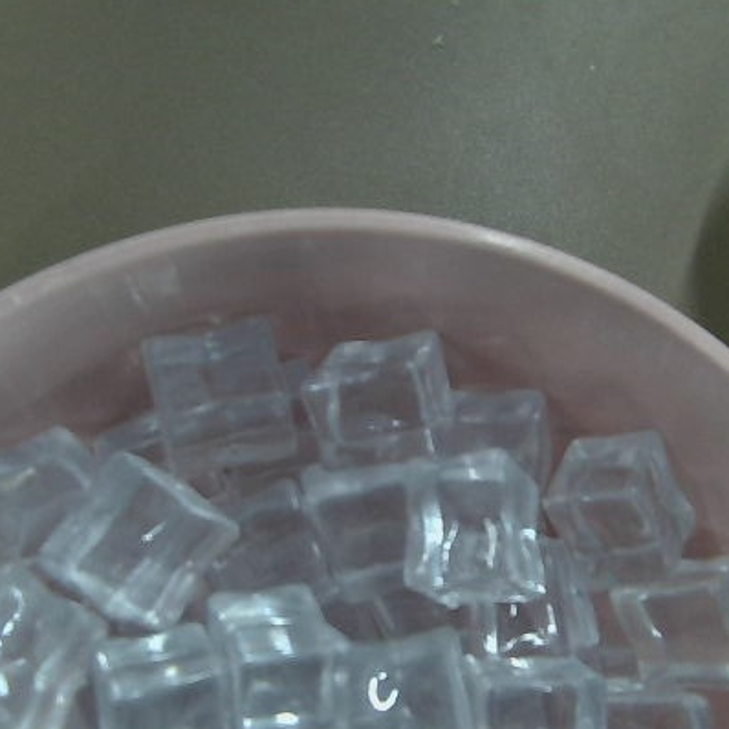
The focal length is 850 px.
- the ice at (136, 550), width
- 25 mm
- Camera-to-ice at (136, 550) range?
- I'd estimate 147 mm.
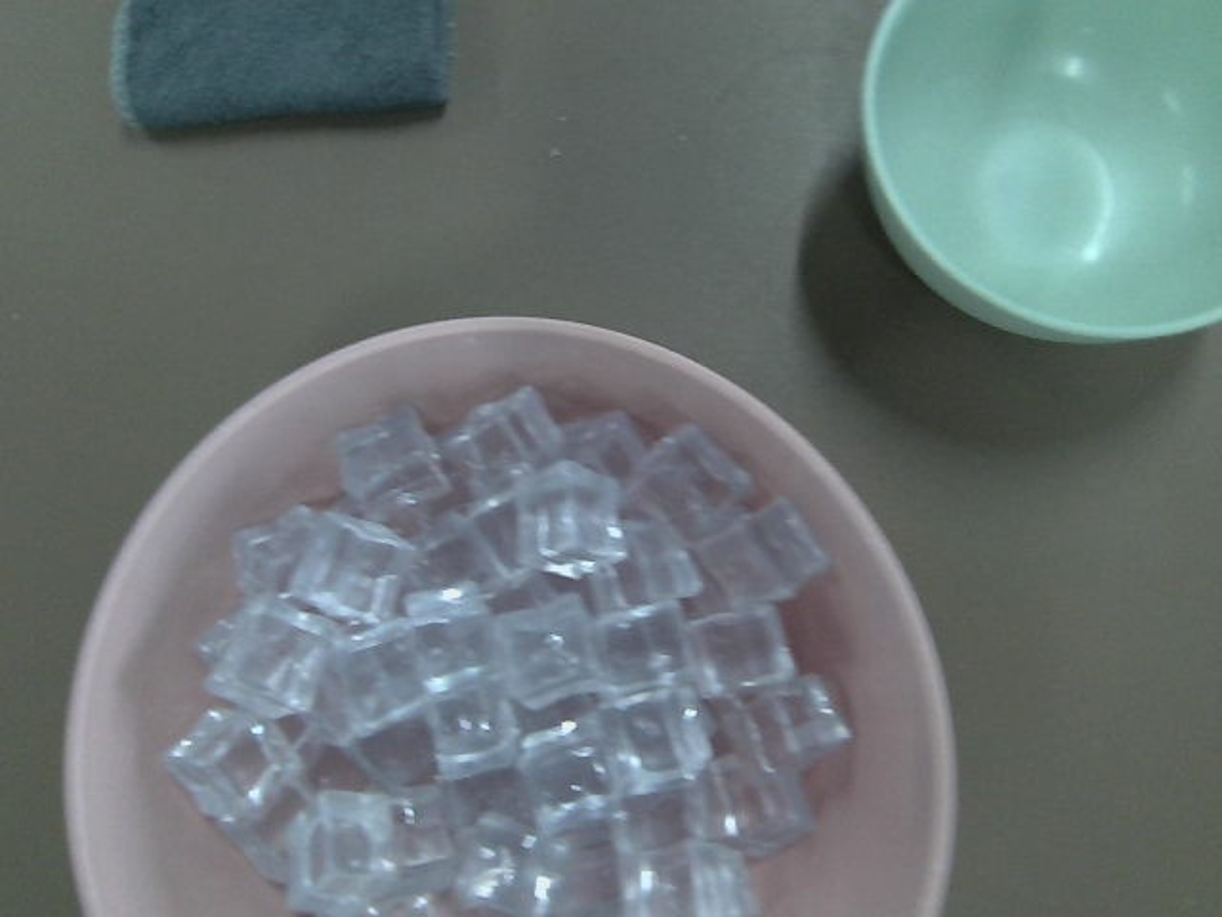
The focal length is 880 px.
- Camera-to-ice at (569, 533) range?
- I'd estimate 224 mm.
